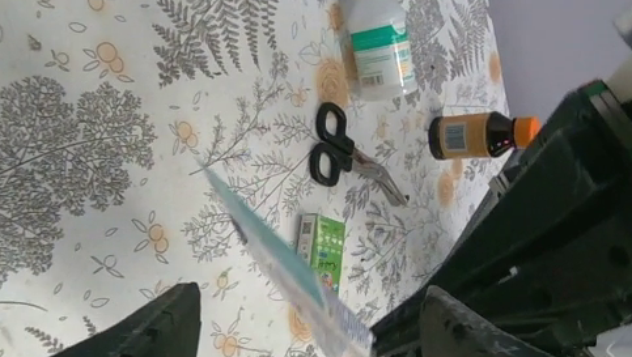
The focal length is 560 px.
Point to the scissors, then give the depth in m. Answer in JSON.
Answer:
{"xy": [346, 154], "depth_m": 0.447}

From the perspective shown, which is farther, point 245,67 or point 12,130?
point 245,67

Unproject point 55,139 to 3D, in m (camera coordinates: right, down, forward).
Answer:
(-0.121, -0.018, 0.263)

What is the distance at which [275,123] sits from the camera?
38.8 centimetres

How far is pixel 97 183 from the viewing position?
278 millimetres

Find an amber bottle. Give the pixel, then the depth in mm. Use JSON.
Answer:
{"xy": [470, 136], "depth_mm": 553}

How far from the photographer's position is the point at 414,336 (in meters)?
0.213

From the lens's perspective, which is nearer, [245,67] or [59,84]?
[59,84]

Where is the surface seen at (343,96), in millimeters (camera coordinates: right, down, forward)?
(22, -65, 455)

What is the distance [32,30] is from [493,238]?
0.218m

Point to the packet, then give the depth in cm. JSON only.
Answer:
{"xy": [280, 262], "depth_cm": 18.1}

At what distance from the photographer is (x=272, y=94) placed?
387mm

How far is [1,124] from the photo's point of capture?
0.800ft

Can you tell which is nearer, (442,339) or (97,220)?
(442,339)

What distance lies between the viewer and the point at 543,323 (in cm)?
19.9

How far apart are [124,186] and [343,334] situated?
15.6 centimetres

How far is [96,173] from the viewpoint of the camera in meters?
0.279

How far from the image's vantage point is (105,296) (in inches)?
10.95

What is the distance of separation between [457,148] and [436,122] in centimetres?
3.6

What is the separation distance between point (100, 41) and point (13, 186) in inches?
3.33
